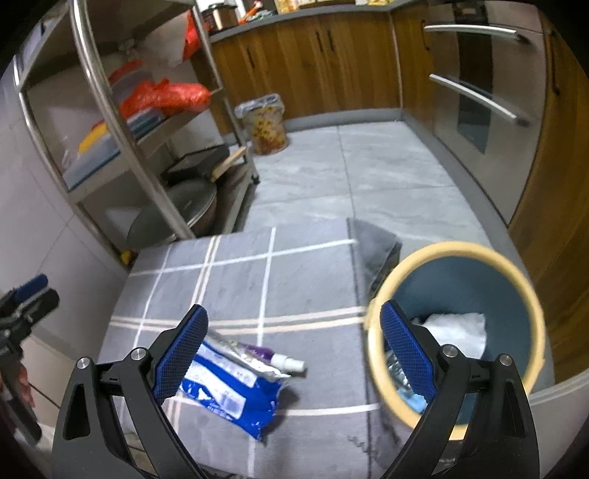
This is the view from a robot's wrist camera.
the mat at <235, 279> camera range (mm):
365
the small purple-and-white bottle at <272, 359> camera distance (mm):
238
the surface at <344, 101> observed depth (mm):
1170
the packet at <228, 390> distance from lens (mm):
212
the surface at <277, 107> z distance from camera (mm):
1024
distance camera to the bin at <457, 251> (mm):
263
